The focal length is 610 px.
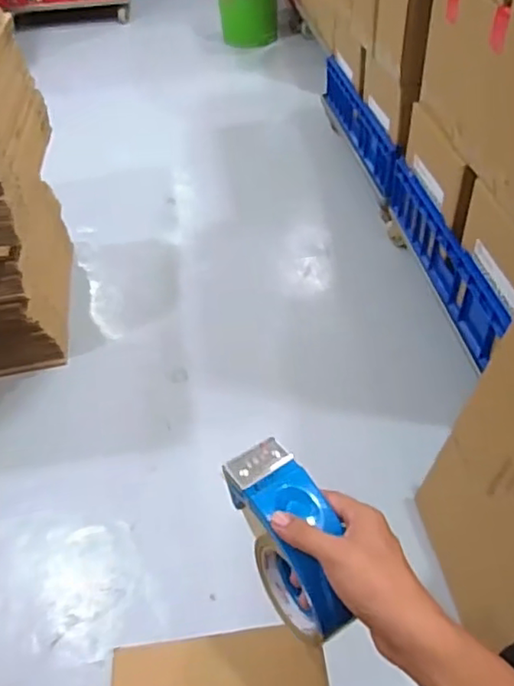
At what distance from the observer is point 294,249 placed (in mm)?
1686

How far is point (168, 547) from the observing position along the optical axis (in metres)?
1.08

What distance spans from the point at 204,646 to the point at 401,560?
233 millimetres

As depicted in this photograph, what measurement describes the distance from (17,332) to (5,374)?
101mm

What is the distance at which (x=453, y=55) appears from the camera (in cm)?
112.1

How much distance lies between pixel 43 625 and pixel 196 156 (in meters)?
1.52

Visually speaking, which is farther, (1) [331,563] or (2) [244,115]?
(2) [244,115]

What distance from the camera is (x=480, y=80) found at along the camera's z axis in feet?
3.36

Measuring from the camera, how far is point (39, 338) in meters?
1.36

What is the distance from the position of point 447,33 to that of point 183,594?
1.12m

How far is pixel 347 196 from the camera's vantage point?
1797mm

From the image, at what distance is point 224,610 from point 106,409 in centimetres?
50.6

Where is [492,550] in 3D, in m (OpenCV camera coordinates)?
(0.318, 0.280, 0.839)

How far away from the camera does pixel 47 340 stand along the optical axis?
1.37 meters

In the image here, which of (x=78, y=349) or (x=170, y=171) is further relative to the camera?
(x=170, y=171)

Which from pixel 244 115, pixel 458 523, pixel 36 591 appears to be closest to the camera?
pixel 458 523

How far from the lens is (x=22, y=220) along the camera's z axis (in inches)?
46.02

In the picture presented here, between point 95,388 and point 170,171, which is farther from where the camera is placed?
point 170,171

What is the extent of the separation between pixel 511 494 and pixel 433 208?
686 mm

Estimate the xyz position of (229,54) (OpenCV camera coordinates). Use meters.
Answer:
(-0.118, -1.251, 2.580)

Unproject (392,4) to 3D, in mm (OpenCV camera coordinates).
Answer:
(307, -766, 1334)

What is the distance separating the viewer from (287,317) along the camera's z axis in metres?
1.46

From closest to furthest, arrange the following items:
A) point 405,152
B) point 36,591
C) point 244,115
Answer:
1. point 36,591
2. point 405,152
3. point 244,115
